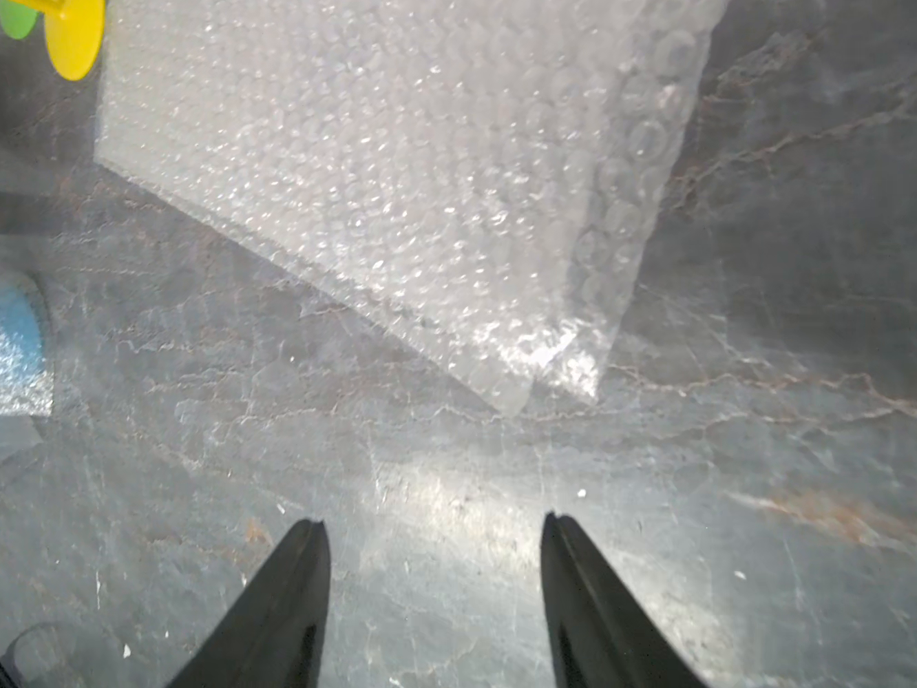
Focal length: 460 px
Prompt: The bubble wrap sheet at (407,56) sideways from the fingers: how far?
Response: 0.011 meters left

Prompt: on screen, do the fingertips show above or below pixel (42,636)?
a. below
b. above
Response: b.

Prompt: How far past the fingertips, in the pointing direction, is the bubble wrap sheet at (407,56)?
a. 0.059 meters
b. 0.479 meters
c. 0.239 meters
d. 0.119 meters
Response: d.

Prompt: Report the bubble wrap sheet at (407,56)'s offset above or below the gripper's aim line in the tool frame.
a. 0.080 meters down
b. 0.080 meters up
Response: b.

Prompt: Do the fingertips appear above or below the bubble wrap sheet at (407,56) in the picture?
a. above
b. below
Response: b.

